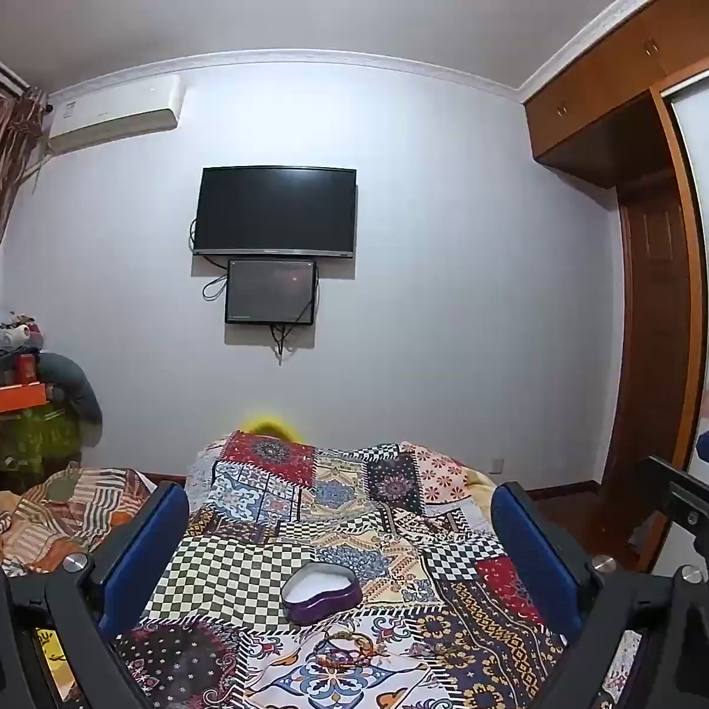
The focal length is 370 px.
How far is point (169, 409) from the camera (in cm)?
162.4
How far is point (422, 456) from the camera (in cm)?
101.0
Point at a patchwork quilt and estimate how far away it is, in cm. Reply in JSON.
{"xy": [351, 522], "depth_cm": 64.5}
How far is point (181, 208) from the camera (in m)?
1.49
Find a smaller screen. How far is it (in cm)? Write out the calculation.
Position in the image: (271, 292)
Opposite edges: (226, 291), (317, 293)
Size in the image = sqrt((317 - 226)^2 + (293 - 291)^2) = 91 px
True size: about 40.2 cm
Distance from the camera = focal length * true size / size in the image = 370 * 40.2 / 91 = 163.5 cm
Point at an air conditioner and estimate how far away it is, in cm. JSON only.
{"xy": [117, 116], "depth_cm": 123.1}
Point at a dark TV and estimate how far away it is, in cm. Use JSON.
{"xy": [275, 212], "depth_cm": 148.1}
